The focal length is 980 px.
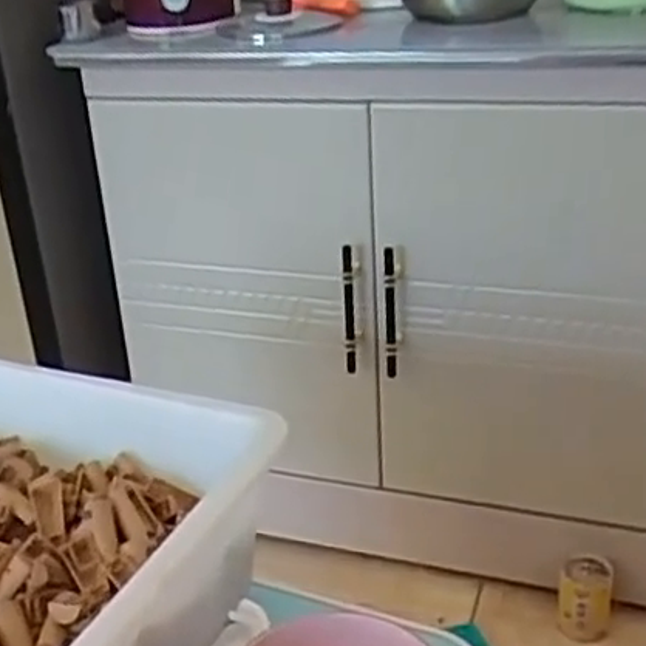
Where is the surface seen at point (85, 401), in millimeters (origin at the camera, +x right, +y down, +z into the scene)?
(-169, 56, 689)

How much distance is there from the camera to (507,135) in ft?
3.50

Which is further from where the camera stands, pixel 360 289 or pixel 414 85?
pixel 360 289

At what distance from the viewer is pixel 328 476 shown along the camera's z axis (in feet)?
4.47

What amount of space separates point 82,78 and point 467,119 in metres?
0.47

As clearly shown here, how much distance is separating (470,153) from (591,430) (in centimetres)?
36.7

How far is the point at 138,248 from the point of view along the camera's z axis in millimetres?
1342

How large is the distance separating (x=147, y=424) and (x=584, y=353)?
635mm

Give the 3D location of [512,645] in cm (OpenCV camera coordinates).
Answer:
(24.1, 41.2, 128.0)

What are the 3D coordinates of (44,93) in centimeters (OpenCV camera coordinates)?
(-34.0, -28.0, 117.3)

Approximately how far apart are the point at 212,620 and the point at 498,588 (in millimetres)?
815

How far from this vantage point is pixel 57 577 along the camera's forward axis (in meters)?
0.59

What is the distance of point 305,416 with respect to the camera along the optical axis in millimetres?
1318

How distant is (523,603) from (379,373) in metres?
0.38

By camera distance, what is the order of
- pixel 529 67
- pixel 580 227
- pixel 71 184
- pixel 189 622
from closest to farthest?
pixel 189 622 → pixel 529 67 → pixel 580 227 → pixel 71 184

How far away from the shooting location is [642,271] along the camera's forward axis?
3.640 feet

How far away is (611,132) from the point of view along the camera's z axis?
1.03 m

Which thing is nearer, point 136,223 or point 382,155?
point 382,155

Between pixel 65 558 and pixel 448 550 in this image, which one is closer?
pixel 65 558

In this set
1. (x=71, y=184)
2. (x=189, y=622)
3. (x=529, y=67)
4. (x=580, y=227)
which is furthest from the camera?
(x=71, y=184)

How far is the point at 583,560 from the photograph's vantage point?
1.29 m

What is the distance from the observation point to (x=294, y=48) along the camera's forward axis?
1090mm

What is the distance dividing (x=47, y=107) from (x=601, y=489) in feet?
2.71
